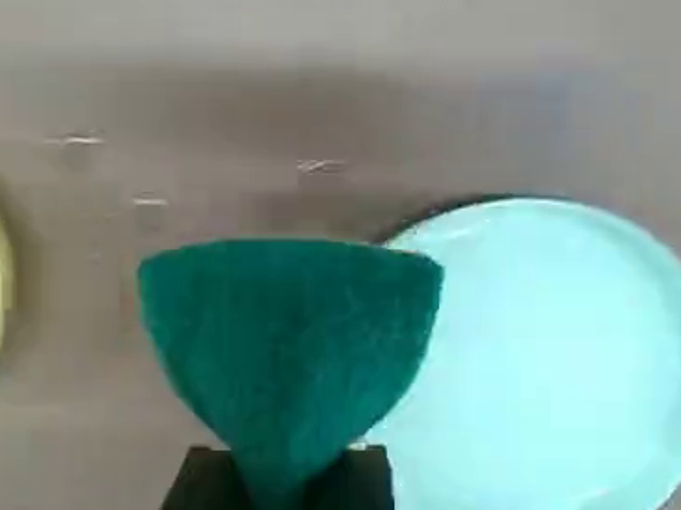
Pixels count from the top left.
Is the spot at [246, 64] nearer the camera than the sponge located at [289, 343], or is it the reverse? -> sponge located at [289, 343]
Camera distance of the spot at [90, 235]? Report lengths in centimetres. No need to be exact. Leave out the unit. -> 30
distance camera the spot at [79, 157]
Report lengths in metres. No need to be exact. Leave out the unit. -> 0.29
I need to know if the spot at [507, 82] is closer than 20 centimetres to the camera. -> nope
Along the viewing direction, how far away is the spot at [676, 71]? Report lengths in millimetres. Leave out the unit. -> 295
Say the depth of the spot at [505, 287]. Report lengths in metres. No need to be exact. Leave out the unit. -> 0.32
